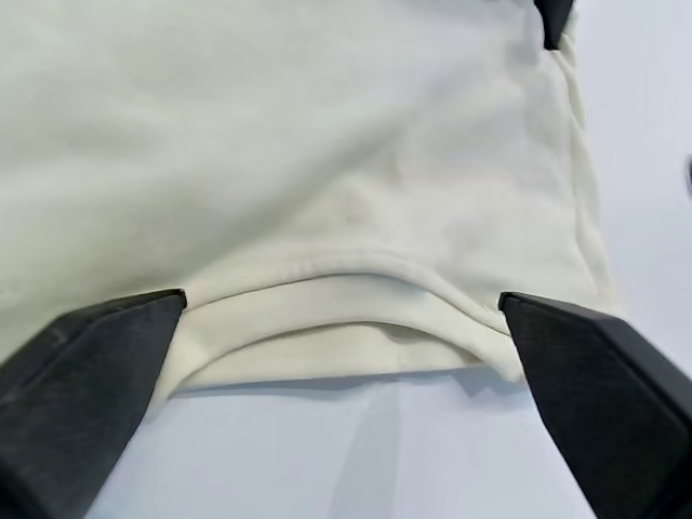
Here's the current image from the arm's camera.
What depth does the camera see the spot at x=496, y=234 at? 14.5 centimetres
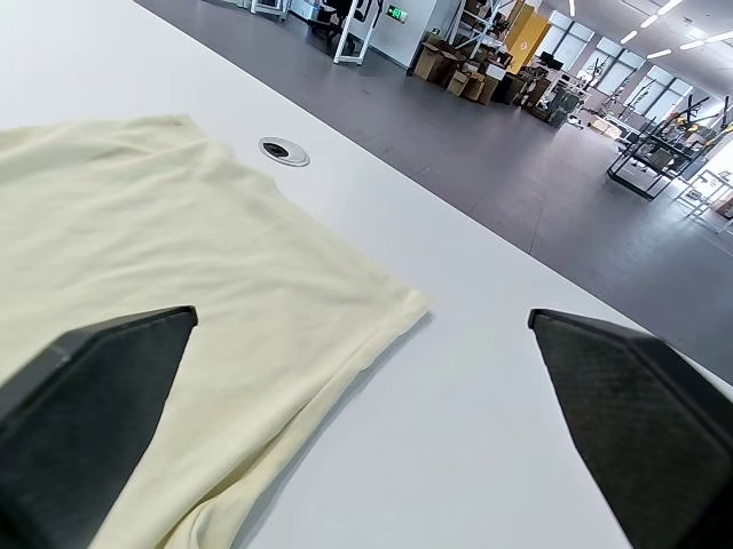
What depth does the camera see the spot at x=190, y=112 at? 38.4 centimetres
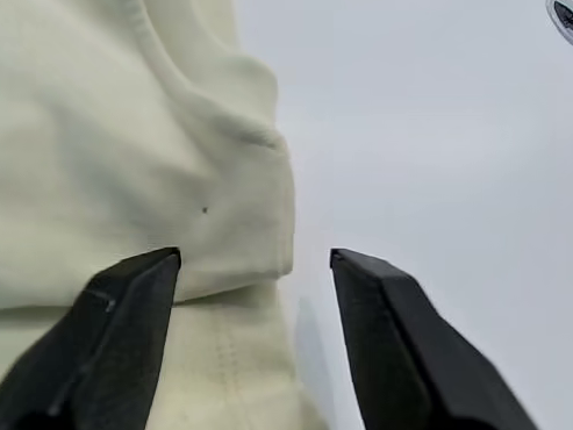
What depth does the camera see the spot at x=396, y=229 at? 12.0 centimetres
